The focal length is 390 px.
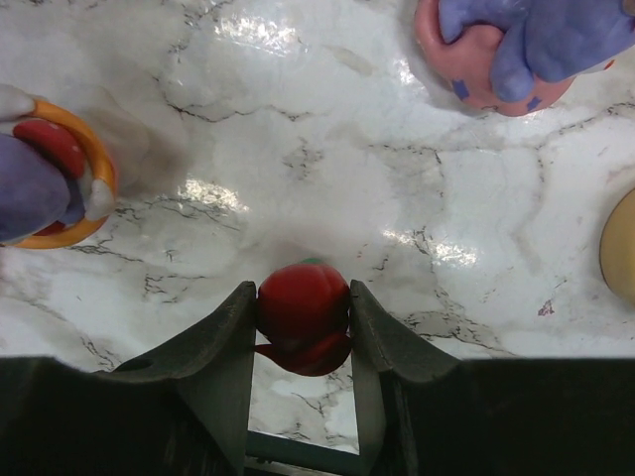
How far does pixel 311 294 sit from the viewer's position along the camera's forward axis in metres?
0.129

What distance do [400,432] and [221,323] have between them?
59 mm

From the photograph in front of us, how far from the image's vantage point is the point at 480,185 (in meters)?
0.159

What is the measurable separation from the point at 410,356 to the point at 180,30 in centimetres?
13.6

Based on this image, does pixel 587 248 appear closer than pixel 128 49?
No

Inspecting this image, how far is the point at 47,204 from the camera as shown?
9.9 centimetres

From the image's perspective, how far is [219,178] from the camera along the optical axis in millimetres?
158

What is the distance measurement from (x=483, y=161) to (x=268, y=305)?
102 millimetres

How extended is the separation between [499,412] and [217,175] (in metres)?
0.144

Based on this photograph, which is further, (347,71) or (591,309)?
(591,309)

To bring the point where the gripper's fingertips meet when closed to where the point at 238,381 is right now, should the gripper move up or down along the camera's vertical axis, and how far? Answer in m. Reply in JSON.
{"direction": "down", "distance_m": 0.018}

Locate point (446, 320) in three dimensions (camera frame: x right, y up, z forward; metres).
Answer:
(0.059, -0.037, 0.180)

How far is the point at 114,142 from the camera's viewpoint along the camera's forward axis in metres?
0.150

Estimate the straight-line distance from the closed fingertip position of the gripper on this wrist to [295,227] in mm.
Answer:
30

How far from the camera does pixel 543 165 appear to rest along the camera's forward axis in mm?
157

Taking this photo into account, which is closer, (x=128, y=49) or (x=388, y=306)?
(x=128, y=49)

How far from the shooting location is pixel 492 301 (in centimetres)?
17.7

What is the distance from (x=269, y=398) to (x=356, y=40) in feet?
0.543

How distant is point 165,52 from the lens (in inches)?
5.61

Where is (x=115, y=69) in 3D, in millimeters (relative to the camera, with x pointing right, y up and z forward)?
(-77, 64, 144)

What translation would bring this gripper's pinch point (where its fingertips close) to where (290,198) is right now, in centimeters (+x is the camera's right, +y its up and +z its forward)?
(-0.6, 3.7, 1.2)

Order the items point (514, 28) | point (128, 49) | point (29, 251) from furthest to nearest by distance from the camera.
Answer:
point (29, 251), point (128, 49), point (514, 28)

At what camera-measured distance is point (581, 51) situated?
96 mm

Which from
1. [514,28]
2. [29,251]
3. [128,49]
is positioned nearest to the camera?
[514,28]

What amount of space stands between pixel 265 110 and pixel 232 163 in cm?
2.4

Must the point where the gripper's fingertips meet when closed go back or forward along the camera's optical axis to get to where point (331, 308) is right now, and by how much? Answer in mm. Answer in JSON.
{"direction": "back", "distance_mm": 20}

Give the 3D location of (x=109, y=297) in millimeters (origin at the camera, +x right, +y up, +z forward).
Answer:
(-96, -26, 176)
